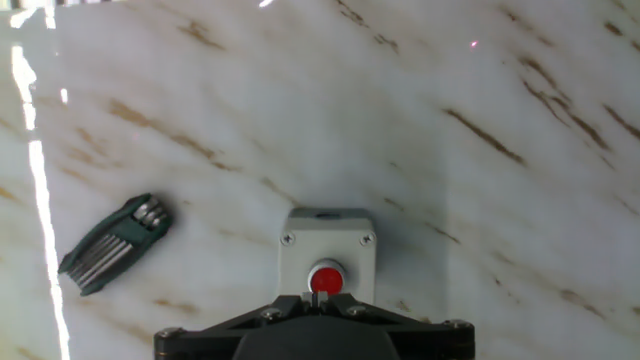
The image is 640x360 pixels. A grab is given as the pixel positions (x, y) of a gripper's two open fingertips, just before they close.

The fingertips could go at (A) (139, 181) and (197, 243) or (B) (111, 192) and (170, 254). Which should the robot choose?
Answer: B

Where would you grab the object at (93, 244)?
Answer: [[94, 213], [147, 269]]

